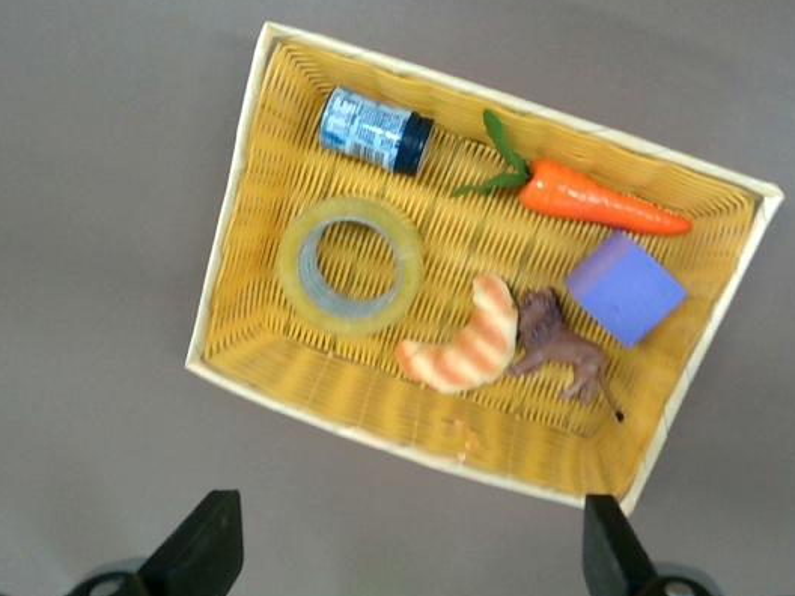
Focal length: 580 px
[request] Find the gripper displacement, left-right and up-down in the camera view, that aligns it with the tape at (350, 267).
[reply] Left: 79 millimetres and up: 44 millimetres
[request] Need depth of the tape at (350, 267) from the camera.
[reply] 506 millimetres
